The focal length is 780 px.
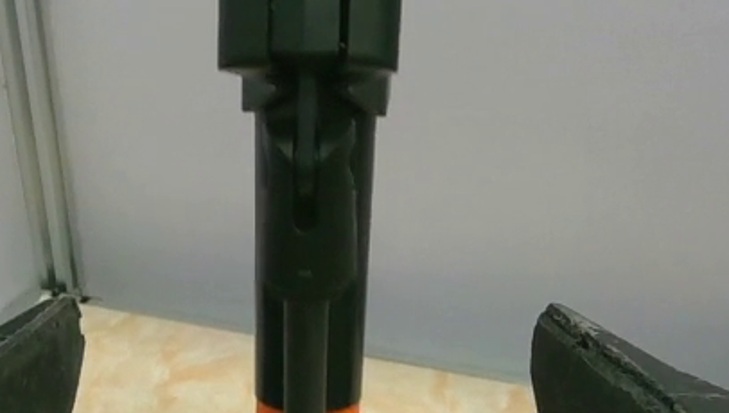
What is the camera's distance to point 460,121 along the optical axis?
56.7 centimetres

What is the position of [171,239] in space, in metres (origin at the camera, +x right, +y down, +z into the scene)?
(-0.168, 0.029, 0.663)

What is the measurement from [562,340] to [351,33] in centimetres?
7.2

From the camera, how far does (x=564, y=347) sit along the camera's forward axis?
13.2 centimetres

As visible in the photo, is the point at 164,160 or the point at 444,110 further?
the point at 164,160

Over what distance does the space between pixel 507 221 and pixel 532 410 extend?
140 millimetres

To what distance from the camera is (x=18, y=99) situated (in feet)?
2.013

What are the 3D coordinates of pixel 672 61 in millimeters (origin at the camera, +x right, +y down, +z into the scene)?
(198, -94, 522)

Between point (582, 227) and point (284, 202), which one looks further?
point (582, 227)

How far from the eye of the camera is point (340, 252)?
0.185 metres

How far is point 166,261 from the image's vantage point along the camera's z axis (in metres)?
0.672

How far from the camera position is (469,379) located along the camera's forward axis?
1.812 ft

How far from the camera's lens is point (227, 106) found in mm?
603

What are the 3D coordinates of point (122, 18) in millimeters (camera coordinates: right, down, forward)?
(-189, -146, 593)

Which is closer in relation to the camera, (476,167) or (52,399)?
(52,399)

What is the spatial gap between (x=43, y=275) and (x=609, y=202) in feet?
1.578

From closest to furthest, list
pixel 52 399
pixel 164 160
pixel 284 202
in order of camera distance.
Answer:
1. pixel 52 399
2. pixel 284 202
3. pixel 164 160

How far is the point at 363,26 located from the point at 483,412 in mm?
410

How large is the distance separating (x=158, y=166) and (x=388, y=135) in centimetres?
19.7

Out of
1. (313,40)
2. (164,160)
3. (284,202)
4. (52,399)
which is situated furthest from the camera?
(164,160)

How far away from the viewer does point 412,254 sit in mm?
616

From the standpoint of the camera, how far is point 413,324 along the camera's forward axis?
25.15 inches

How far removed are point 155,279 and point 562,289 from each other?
347 mm
